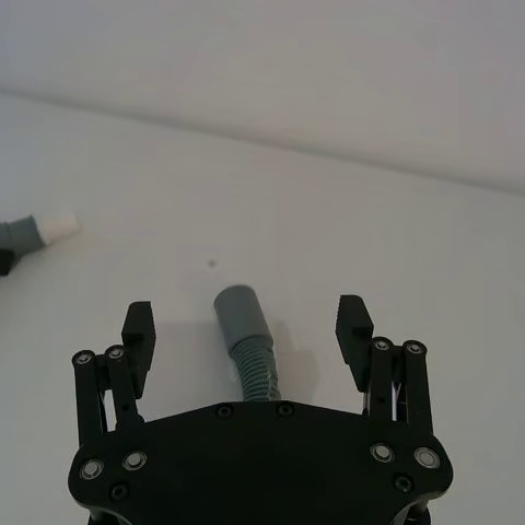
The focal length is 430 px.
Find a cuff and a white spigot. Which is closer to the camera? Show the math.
Cuff: pixel (238, 312), depth ≈ 25.1 cm
White spigot: pixel (58, 226), depth ≈ 32.7 cm
Comparison: 25.1 < 32.7
Answer: cuff
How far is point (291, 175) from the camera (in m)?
0.392
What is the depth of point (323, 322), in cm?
28.9
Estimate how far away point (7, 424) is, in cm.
23.9
